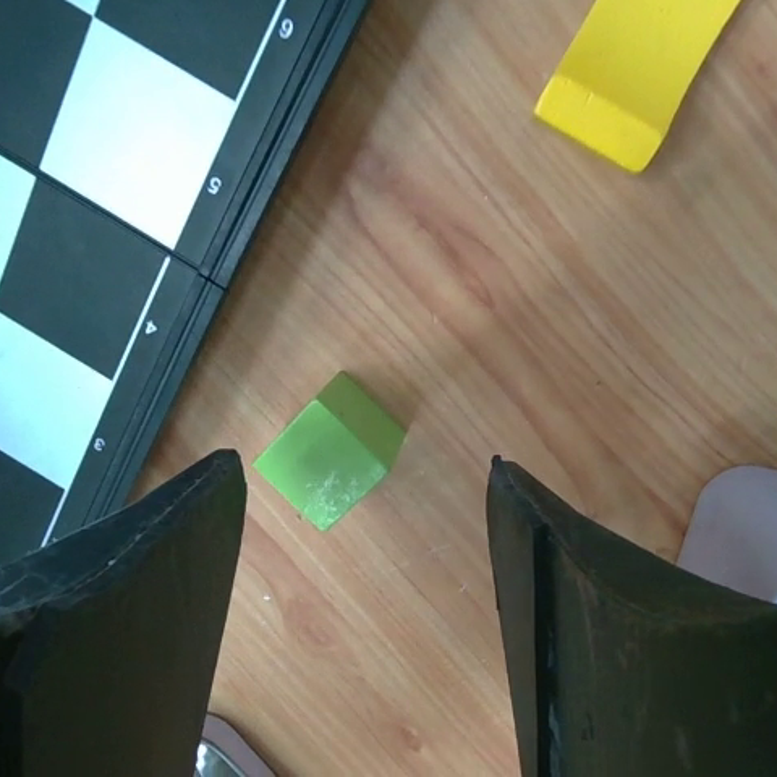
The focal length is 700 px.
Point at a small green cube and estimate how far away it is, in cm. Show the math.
Position in the image: (327, 460)
Edge pixels: (288, 501), (379, 406)
Size in the image = √((379 − 288)² + (501 − 406)²) = 132 px
Actual size ≈ 3.3 cm
Distance from the camera = focal length × actual size ÷ size in the image = 700 × 3.3 ÷ 132 = 17.5 cm
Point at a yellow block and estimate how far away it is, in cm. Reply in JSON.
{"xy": [646, 39], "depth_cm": 13.5}
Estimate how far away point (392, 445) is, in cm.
17.3
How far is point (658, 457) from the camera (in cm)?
17.5
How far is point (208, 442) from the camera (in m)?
0.197
